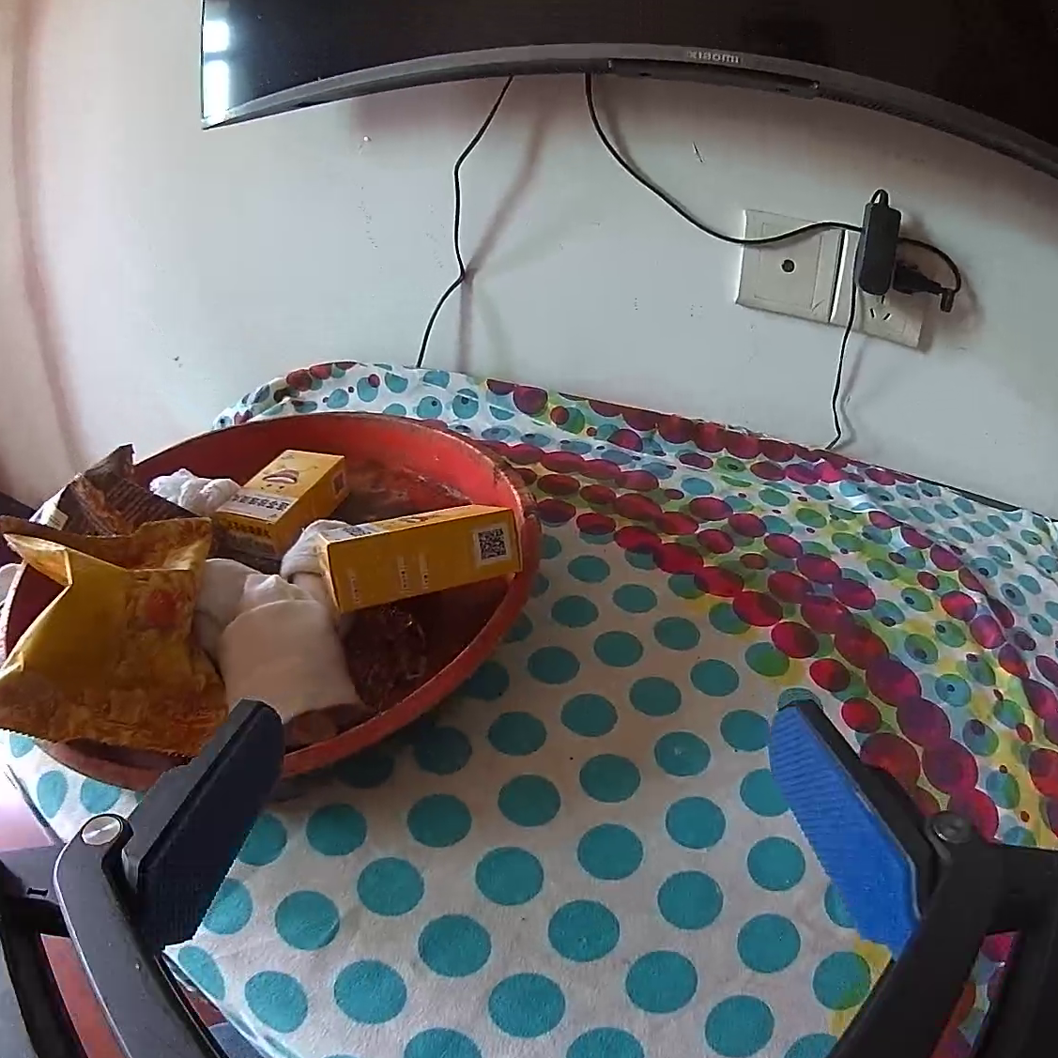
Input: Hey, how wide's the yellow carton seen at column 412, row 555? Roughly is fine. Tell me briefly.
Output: Maybe 35 millimetres.
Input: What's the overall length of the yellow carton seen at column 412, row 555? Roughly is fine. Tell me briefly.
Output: around 89 millimetres
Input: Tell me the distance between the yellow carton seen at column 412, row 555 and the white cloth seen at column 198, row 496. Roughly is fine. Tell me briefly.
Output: Just about 184 millimetres.
